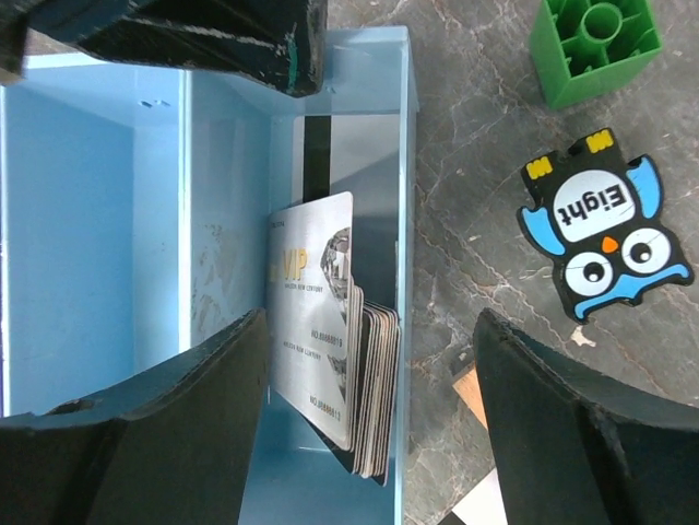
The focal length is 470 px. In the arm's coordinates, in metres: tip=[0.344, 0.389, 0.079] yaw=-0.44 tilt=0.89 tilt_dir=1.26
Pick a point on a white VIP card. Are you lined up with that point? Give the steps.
White VIP card: pixel (308, 229)
Where the gripper would land, going straight down: (370, 317)
Offset right in the picture ≈ -0.028 m
Offset up in the picture ≈ 0.030 m
Picture right, in the arm's axes = (cos(yaw), sin(yaw)) = (cos(-0.44), sin(-0.44)) = (0.905, -0.426)
Picture up, in the arm's axes = (-sin(yaw), cos(yaw)) = (0.426, 0.905)
Move = offset right × picture right + offset up × picture up = -0.028 × (0.905, -0.426) + 0.030 × (0.426, 0.905) = (-0.013, 0.039) m
Target = tip + move = (0.344, 0.389) + (-0.013, 0.039) = (0.331, 0.428) m
Distance to move = √((-0.013)² + 0.039²) = 0.041 m
Lined up (within 0.02 m)? 0.041 ≥ 0.02, so no
